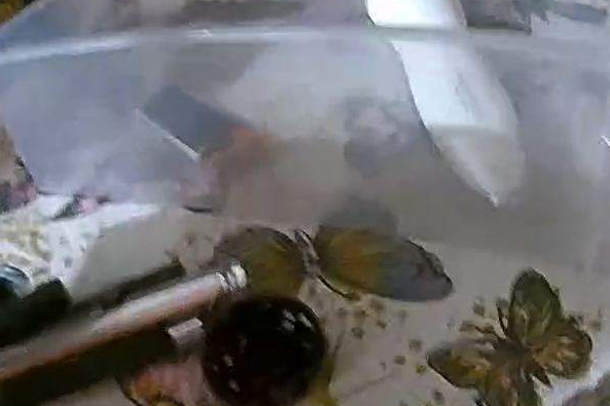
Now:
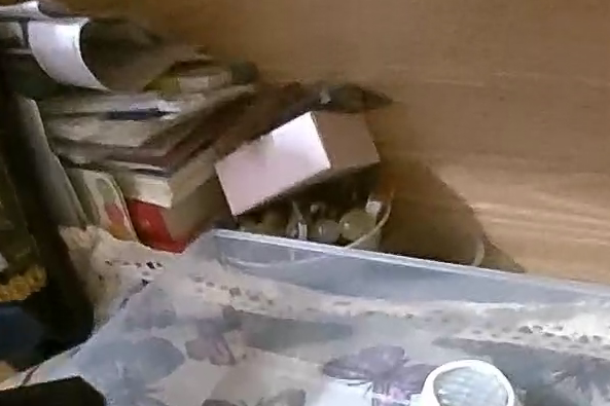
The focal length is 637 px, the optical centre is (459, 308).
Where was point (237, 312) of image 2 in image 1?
[198, 2]
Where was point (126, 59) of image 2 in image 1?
out of view
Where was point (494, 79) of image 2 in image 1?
out of view
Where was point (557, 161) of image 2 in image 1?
out of view
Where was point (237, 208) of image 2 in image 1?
out of view
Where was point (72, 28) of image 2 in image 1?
out of view
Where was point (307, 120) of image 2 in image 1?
out of view
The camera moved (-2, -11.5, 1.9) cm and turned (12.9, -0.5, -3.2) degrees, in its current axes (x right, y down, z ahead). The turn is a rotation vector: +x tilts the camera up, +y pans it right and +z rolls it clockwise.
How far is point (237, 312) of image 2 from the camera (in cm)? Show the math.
In image 1: (198, 2)
Lens distortion: too large to triangulate
Estimated depth ≈ 33.8 cm
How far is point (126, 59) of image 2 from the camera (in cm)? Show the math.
In image 1: out of view, so can't triangulate
Estimated depth ≈ 33.3 cm
